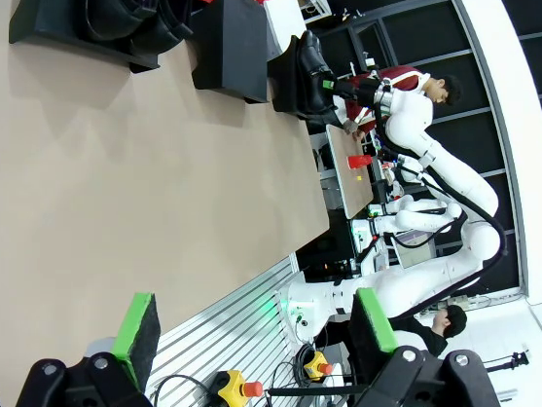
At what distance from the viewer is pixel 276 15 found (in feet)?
4.264

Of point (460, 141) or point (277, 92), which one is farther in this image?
point (460, 141)

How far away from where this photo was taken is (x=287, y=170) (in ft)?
3.382

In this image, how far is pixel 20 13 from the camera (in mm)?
296

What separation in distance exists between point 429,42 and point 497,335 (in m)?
3.532

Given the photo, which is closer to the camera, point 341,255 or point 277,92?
point 277,92

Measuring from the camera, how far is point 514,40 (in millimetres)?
3198

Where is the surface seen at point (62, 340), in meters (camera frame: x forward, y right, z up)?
(0.321, -0.227, -0.151)

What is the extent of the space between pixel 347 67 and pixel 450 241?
262.7 cm

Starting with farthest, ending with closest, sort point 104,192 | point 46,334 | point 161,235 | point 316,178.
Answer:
point 316,178
point 161,235
point 104,192
point 46,334

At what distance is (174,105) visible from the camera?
598 millimetres

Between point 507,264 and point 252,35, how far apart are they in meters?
4.277

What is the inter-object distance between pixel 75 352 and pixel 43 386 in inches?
11.92

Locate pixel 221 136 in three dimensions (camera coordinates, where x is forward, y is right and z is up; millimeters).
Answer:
(725, -103, 140)

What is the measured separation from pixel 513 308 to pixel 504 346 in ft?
3.058

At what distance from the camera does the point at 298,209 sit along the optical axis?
1043 mm

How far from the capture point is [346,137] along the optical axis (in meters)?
2.424

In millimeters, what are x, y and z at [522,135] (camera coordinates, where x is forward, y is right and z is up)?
(3313, 2914, 771)

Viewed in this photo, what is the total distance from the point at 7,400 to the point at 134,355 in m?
0.276

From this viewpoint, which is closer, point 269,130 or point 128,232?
point 128,232

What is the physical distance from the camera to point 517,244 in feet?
11.652

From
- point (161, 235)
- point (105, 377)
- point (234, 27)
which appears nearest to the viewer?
point (105, 377)

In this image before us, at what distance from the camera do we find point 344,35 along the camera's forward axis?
14.425ft
